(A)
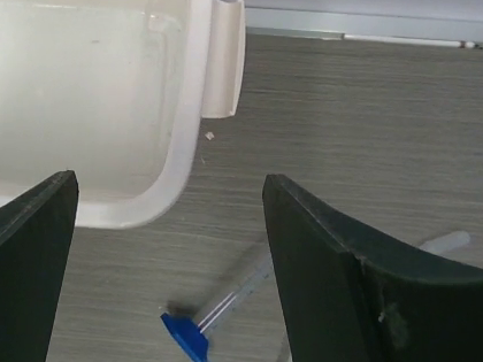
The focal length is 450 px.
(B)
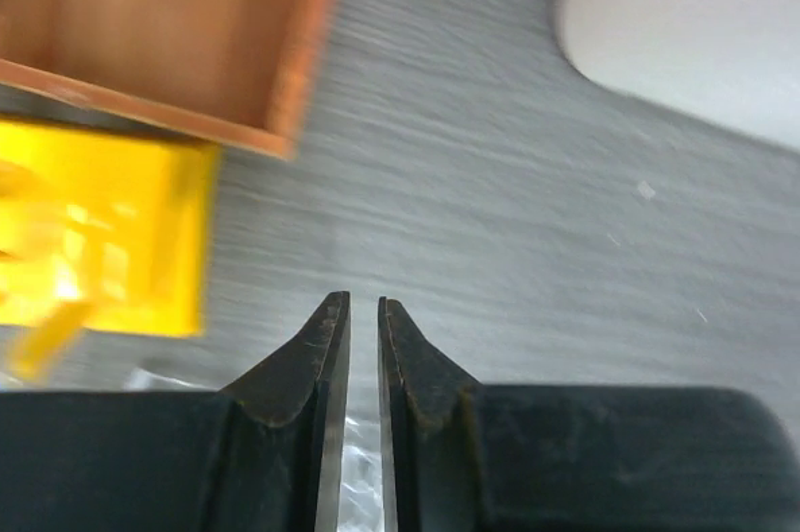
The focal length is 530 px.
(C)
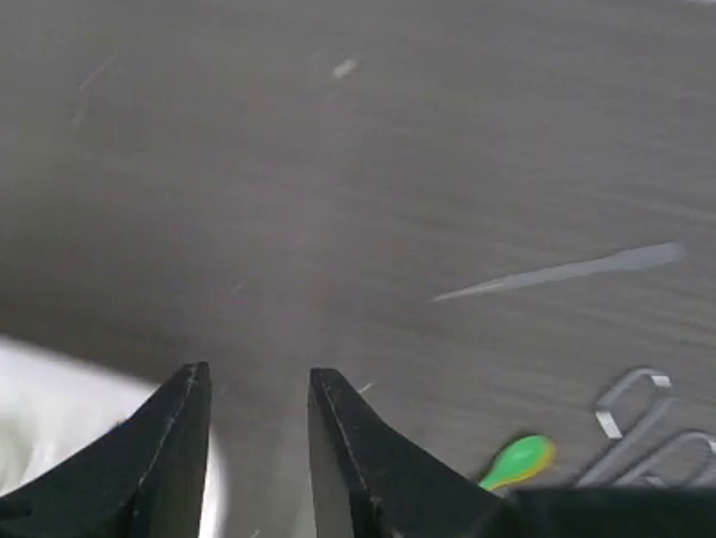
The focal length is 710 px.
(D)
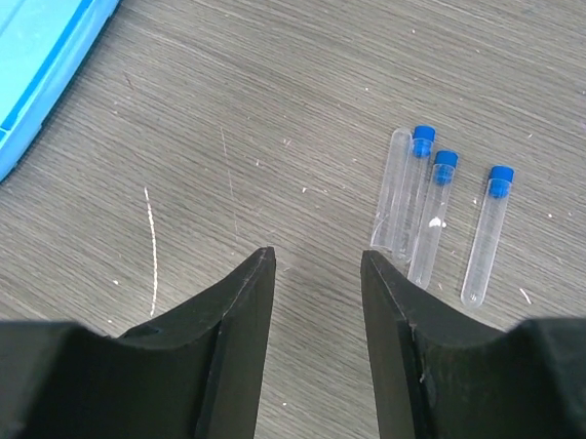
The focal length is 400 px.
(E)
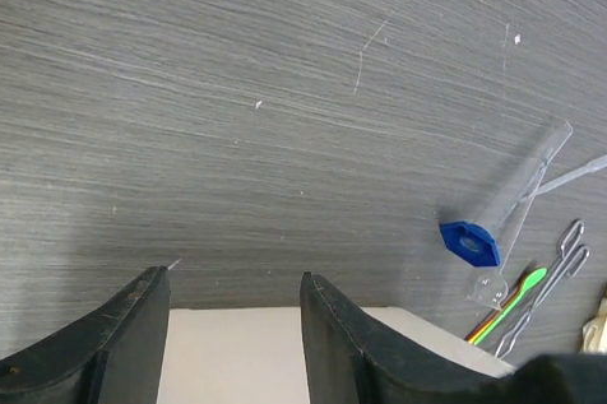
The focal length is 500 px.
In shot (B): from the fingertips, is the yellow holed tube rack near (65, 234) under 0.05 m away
no
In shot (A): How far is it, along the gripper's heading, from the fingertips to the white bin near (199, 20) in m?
Approximately 0.139 m.
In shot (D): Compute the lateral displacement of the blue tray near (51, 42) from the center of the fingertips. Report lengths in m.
0.182 m left, roughly.
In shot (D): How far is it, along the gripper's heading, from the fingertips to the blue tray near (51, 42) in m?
About 0.179 m, forward only.
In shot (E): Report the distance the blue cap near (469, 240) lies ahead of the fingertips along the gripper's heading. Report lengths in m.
Roughly 0.185 m ahead of the tips.
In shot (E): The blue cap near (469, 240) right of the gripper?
yes
